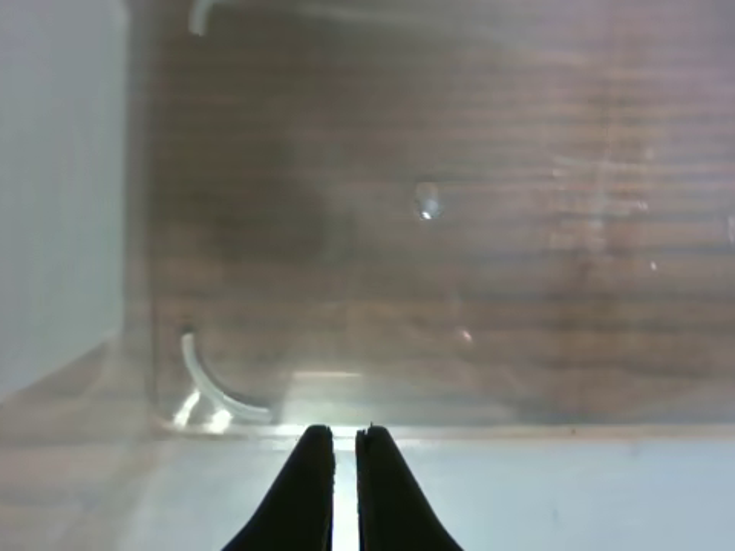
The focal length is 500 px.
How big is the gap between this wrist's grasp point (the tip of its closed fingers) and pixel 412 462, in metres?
0.087

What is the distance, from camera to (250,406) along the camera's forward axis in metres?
0.161

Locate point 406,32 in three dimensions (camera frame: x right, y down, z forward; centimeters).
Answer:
(1.2, -7.6, 15.6)

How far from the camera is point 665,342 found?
0.613 feet

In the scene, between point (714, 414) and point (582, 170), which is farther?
point (714, 414)

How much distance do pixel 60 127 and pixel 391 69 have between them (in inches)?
3.95

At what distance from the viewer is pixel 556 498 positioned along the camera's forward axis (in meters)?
0.187

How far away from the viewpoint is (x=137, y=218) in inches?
5.83

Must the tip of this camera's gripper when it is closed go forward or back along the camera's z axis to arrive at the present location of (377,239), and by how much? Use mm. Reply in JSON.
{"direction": "forward", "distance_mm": 67}

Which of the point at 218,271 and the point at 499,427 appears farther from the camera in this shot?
the point at 499,427

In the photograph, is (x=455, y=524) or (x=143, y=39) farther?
(x=455, y=524)

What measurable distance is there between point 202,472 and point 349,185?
105 mm

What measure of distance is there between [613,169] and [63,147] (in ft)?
0.581

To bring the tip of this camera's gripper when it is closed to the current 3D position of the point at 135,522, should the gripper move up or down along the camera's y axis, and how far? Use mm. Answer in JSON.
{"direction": "down", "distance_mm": 47}

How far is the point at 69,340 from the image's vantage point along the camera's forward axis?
148mm

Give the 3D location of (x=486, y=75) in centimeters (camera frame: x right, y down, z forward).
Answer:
(3.8, -6.5, 16.2)

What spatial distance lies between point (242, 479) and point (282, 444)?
0.69 inches

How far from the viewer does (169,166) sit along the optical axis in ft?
0.486

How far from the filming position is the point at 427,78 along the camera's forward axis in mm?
158

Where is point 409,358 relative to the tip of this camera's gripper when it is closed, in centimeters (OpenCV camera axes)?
(1.8, -0.6, 7.4)

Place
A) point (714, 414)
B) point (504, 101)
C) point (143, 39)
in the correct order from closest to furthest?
point (143, 39)
point (504, 101)
point (714, 414)

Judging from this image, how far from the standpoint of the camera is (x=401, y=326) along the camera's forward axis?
167 millimetres

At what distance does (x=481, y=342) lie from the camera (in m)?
0.173

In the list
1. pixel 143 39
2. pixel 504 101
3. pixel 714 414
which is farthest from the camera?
pixel 714 414

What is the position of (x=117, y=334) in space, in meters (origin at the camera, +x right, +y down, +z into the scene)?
(-0.078, 0.018, 0.151)

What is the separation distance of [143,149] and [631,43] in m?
0.163

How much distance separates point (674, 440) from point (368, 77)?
17.6 cm
